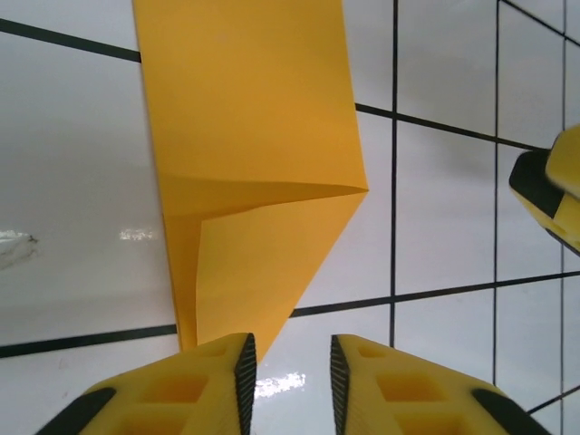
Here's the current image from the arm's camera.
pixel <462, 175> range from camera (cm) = 23
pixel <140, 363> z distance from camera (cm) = 13
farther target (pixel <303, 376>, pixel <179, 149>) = pixel <303, 376>
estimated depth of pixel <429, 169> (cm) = 21
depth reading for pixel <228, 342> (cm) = 8
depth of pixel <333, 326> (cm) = 17
